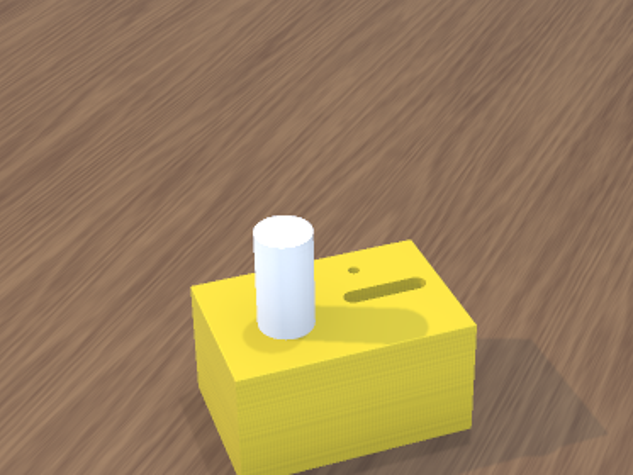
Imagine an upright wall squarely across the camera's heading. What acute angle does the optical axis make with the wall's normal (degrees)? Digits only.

33

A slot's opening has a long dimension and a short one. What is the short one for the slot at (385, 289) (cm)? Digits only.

0.9

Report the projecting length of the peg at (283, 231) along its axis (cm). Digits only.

4.7

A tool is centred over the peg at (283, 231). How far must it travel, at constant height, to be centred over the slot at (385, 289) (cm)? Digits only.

5.0

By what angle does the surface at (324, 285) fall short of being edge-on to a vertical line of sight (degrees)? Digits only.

90

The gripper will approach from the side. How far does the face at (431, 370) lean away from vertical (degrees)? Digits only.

0

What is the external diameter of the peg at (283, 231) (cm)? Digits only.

2.5

